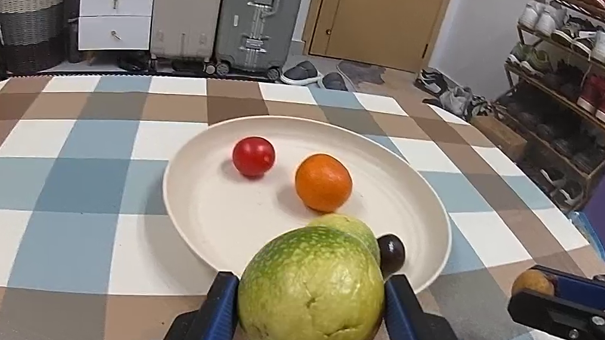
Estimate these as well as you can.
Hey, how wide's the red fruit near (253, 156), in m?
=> I'd estimate 0.031 meters.
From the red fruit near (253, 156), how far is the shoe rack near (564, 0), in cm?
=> Best guess: 162.0 centimeters.
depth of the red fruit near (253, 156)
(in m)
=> It's roughly 0.263 meters from the lens.
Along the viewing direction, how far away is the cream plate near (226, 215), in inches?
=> The depth is 9.4 inches.
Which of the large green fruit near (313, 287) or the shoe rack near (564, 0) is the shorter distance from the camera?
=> The large green fruit is closer to the camera.
